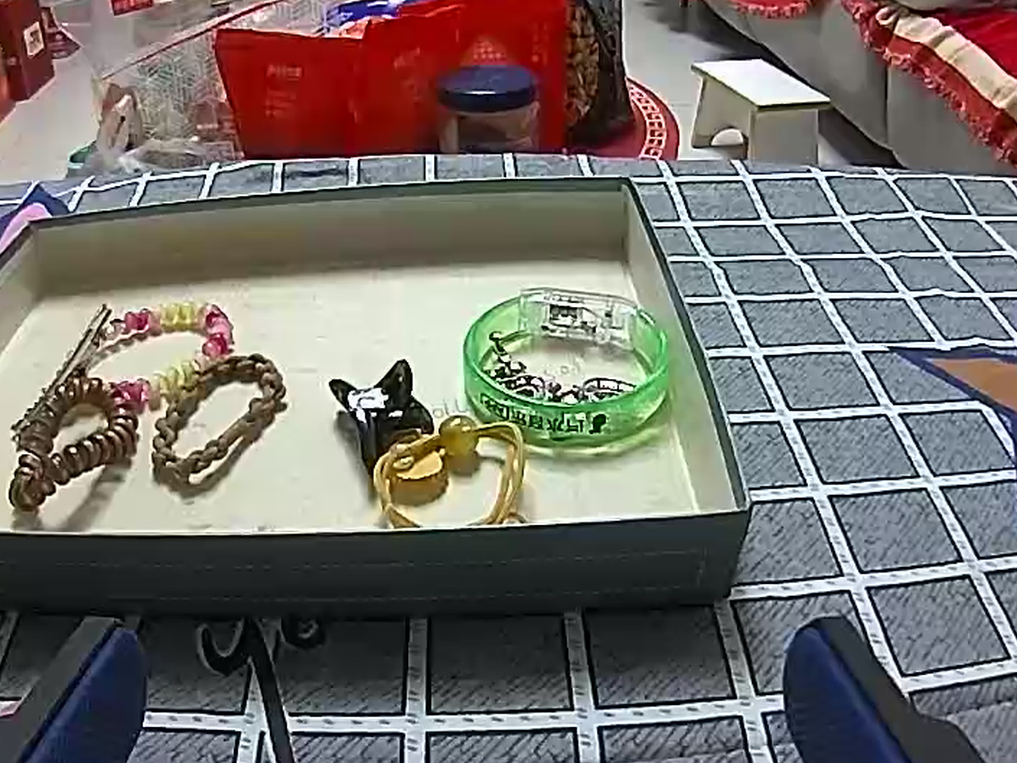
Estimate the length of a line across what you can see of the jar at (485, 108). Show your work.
Real size ~ 8.7 cm
Endpoints: (439, 110), (537, 107)
Apparent size = sqrt((537 - 439)**2 + (110 - 107)**2) = 98 px
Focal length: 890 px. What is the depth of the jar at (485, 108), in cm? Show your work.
Depth = focal length * real size / apparent size = 890 * 8.7 / 98 = 79.0 cm
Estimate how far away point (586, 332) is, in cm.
33.6
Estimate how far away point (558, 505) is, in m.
0.269
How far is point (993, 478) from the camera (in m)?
0.268
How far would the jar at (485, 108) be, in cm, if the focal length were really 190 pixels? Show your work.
Depth = focal length * real size / apparent size = 190 * 8.7 / 98 = 16.9 cm
